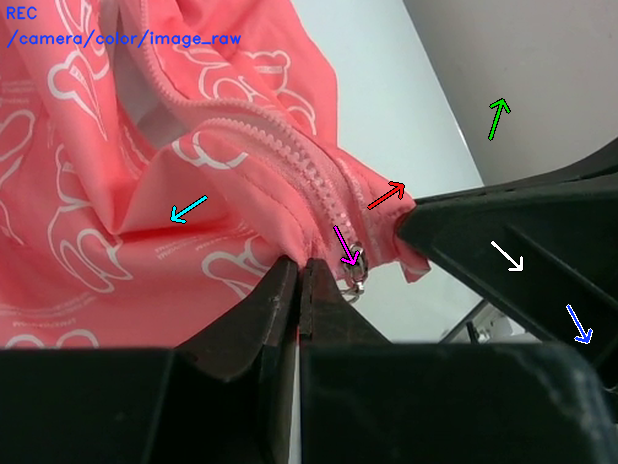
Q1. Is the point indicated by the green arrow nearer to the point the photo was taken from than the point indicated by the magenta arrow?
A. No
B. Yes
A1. A

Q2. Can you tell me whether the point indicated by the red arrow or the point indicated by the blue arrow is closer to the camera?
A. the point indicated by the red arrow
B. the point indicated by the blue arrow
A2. B

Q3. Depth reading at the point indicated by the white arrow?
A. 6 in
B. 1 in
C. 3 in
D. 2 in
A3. A

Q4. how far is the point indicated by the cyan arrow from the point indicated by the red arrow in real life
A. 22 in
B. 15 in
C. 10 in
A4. B

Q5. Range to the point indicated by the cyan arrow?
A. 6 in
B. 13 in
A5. A

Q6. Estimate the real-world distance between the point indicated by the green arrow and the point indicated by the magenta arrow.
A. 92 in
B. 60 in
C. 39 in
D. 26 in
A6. D

